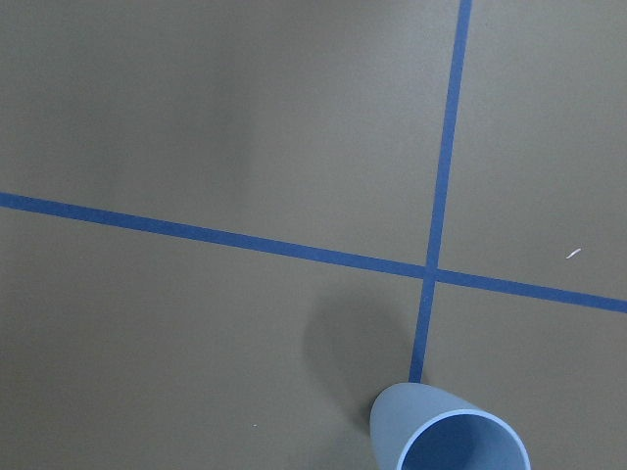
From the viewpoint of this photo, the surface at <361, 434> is 0.34 meters away.
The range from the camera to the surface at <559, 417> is 0.36 meters.
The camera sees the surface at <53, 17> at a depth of 0.33 meters.
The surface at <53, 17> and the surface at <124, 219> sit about 0.16 meters from each other.
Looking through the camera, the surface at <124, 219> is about 0.33 meters away.
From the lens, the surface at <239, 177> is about 0.34 meters away.
